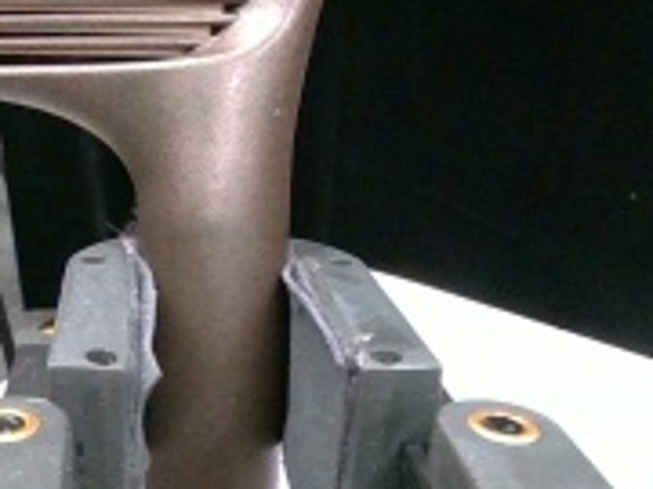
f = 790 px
The brown comb at x=212, y=237 is how far from the camera (cm)? Just the number.
Answer: 9.6
In this picture, how far from the camera is the point at x=458, y=16 (cm)? Just the number.
Answer: 107.8
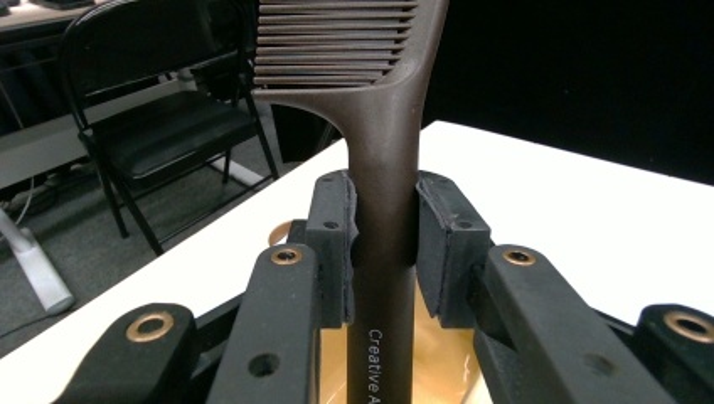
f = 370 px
The brown slotted spatula at x=383, y=209 is how far from the camera (cm)? Just the number.
Answer: 9.8
In this picture, how far from the camera is the point at x=46, y=201 (cm)? Just the number.
Answer: 154.9
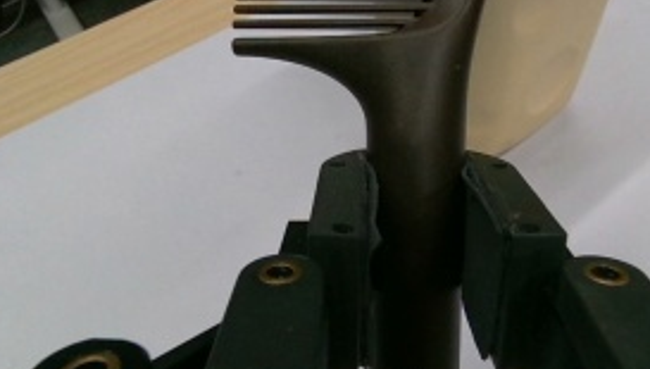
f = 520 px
The point at x=596, y=191 is how far from the camera (cm)? Just the number.
Answer: 23.3
In this picture, how far from the camera is the comb at x=415, y=89 (cm)? Just the number.
Answer: 9.3
